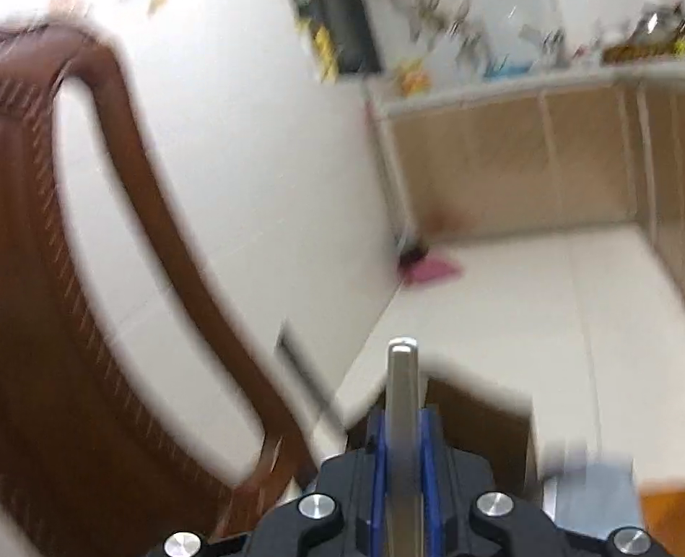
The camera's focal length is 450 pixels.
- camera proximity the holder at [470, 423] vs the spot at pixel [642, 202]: the holder at [470, 423]
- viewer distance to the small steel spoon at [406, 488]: 0.100 metres
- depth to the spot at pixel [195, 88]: 0.977 metres
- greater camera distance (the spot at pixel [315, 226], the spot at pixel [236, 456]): the spot at pixel [315, 226]
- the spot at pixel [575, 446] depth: 0.867 metres
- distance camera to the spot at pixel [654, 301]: 1.236 metres
